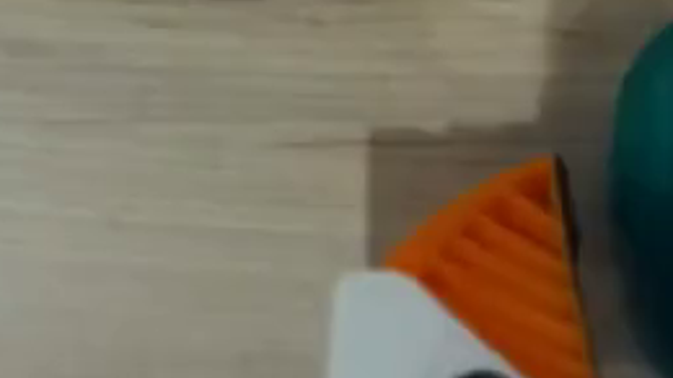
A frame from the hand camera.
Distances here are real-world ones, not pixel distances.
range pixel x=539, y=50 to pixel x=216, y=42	0.070 metres
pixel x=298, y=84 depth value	0.208 metres
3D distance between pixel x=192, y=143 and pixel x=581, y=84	0.087 metres
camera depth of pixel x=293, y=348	0.227 metres
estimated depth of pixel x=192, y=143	0.214 metres
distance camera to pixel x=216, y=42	0.207 metres
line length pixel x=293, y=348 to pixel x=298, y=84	0.064 metres
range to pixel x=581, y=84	0.200 metres
